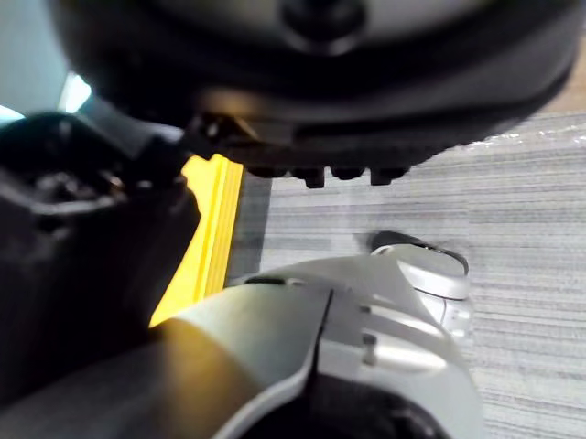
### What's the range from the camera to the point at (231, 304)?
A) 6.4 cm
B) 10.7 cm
A

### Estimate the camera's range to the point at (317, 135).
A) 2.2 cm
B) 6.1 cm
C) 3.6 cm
B

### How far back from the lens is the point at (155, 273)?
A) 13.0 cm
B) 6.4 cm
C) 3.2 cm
B

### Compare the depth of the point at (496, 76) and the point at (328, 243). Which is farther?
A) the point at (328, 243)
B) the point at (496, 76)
A

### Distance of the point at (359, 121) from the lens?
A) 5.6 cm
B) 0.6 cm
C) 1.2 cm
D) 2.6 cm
A

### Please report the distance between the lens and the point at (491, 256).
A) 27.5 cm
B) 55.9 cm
B

